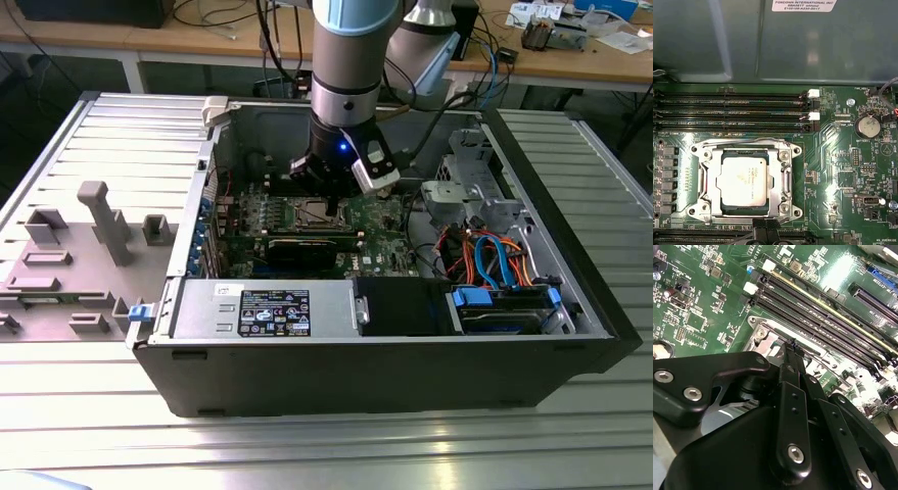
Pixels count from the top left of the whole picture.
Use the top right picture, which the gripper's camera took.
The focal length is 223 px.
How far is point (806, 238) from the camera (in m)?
0.186
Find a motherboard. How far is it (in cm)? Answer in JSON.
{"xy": [838, 166], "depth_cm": 20.4}
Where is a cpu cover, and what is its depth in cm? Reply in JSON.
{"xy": [783, 179], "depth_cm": 19.6}
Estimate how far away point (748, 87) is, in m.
0.211
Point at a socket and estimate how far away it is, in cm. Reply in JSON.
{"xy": [744, 179], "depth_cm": 19.4}
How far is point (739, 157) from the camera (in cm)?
19.7
